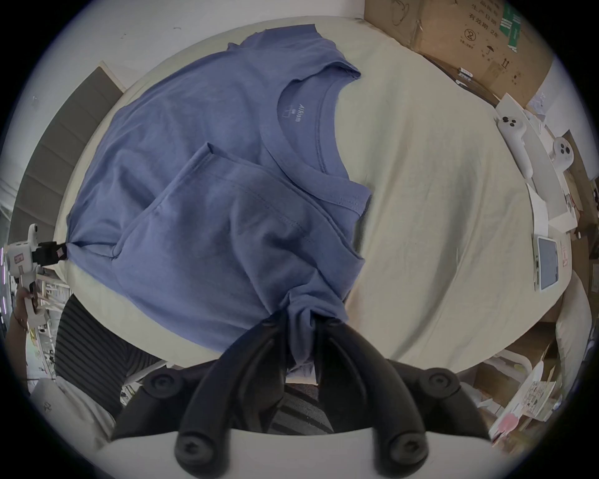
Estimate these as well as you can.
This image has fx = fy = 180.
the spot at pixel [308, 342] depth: 0.087m
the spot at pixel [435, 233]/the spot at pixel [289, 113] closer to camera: the spot at pixel [435, 233]
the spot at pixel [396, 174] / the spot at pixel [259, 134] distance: 0.116m
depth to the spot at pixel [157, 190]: 0.125m
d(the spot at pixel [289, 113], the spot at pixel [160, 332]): 0.236m
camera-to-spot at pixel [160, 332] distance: 0.117m
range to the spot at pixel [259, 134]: 0.131m
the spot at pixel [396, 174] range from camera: 0.116m
